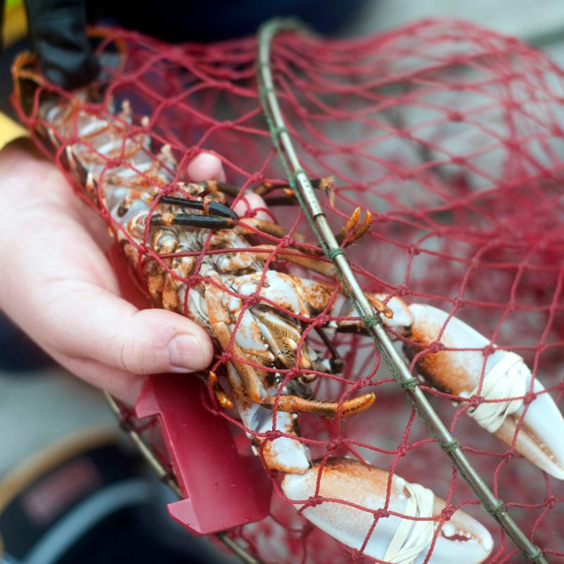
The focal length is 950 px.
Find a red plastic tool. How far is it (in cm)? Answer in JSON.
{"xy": [199, 445], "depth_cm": 36.2}
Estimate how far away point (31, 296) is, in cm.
37.5
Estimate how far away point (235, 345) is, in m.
0.342
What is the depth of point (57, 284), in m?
0.370
